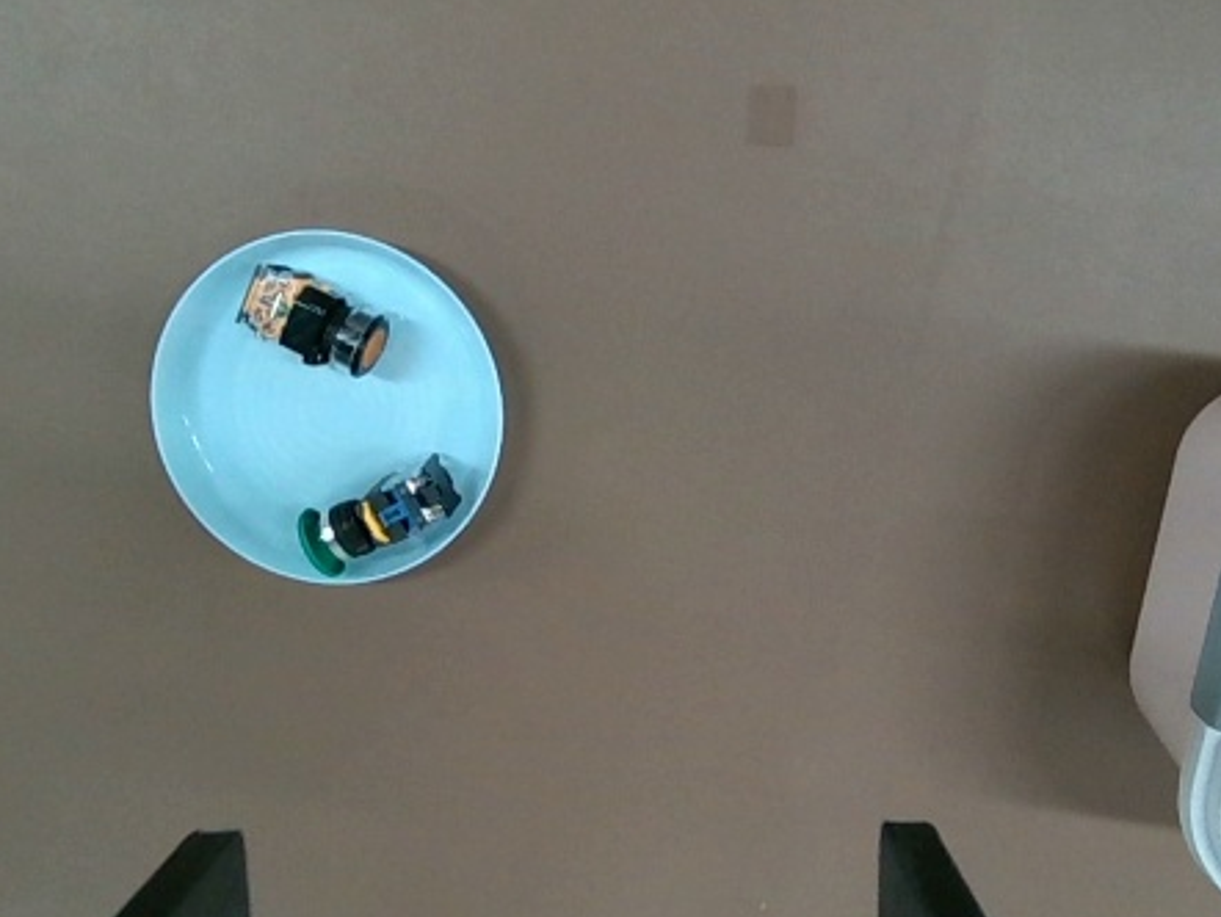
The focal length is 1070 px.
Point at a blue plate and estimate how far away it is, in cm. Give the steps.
Pixel: (272, 437)
Edge pixels: (198, 278), (454, 534)
Size in the image = √((454 − 198)² + (534 − 278)²) = 362 px
Actual size ≈ 18.4 cm
Distance = focal length × actual size ÷ size in the image = 1070 × 18.4 ÷ 362 = 54.4 cm
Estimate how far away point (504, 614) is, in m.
0.583
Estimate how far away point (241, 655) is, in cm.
59.6
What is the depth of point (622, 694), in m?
0.588
